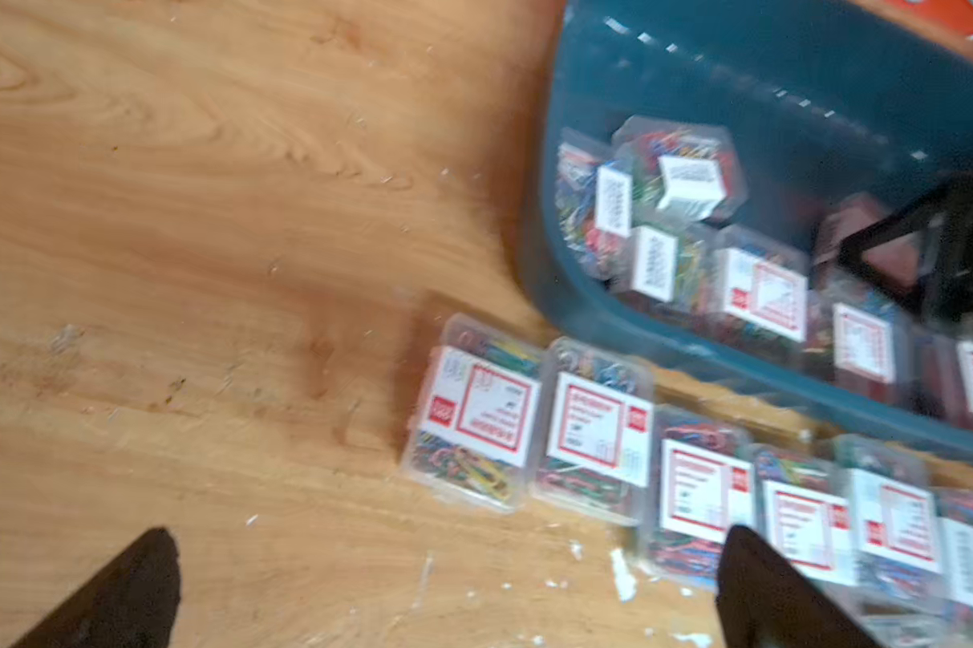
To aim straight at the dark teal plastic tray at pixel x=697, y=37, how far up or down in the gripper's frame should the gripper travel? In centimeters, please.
4.4 cm up
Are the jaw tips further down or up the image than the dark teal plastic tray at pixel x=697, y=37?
Down
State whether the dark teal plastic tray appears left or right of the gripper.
Right
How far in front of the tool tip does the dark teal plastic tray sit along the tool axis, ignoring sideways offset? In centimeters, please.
~32.7 cm
